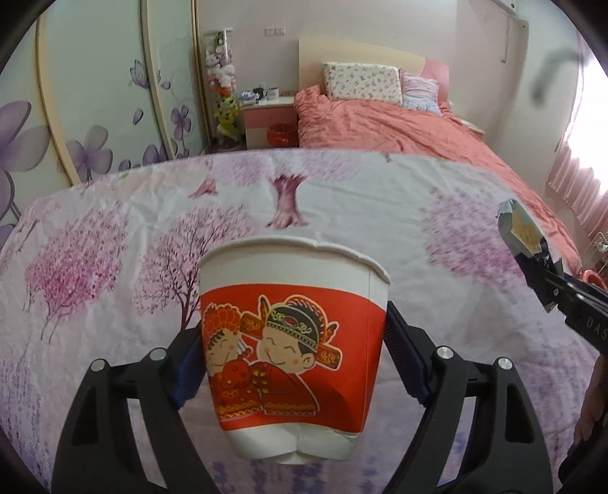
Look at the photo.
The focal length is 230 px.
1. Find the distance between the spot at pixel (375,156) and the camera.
It's about 12.5 inches away.
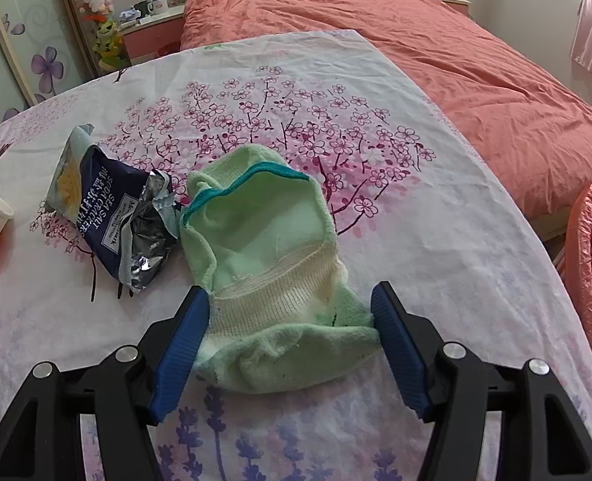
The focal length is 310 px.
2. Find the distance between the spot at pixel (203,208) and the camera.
It's about 4.9 inches away.
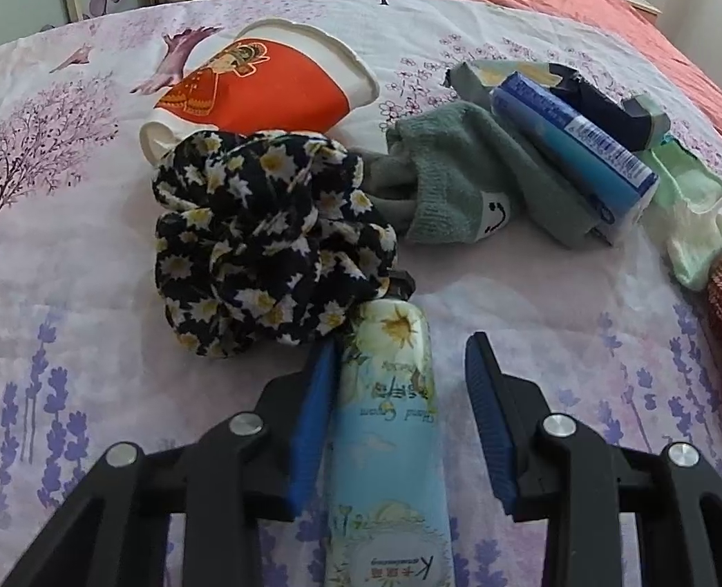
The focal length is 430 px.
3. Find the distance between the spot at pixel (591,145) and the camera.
It's about 4.8 inches away.
